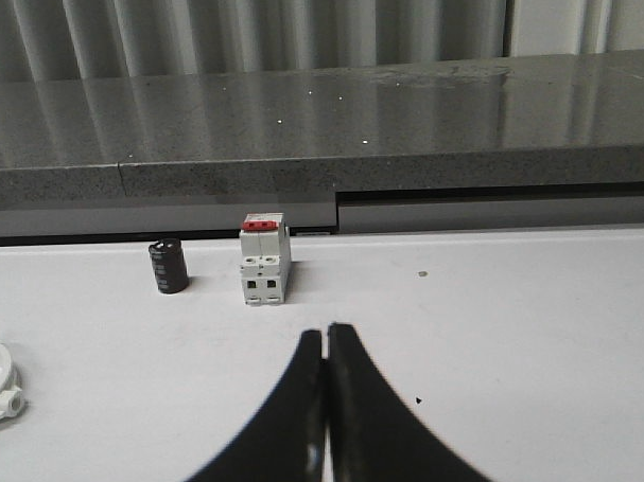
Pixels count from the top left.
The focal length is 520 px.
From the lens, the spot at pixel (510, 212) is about 564 mm away.
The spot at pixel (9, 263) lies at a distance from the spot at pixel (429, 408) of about 482 mm.
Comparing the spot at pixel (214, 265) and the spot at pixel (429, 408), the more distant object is the spot at pixel (214, 265).
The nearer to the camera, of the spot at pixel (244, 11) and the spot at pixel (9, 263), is the spot at pixel (9, 263).
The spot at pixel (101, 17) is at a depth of 1075 mm.
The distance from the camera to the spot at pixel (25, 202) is 591 mm.
